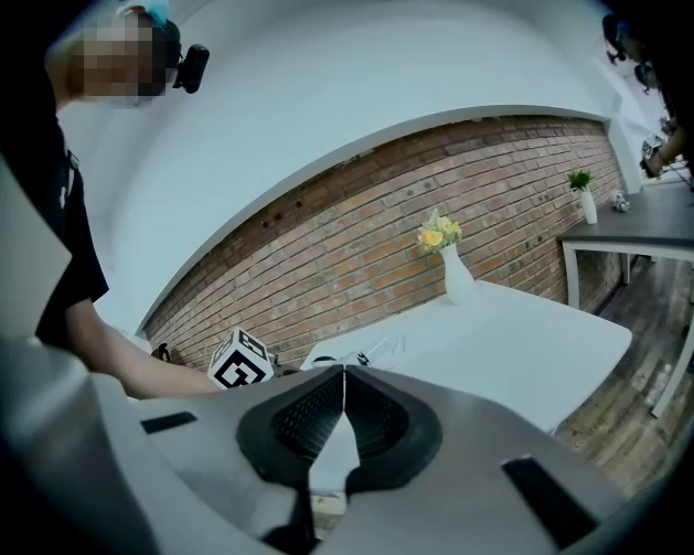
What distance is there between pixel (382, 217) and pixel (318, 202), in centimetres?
27.6

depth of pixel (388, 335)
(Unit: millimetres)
549

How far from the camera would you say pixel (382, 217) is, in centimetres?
63.4

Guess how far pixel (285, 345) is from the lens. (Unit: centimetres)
79.3

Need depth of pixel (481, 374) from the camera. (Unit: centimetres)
22.8

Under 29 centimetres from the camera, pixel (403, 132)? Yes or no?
No

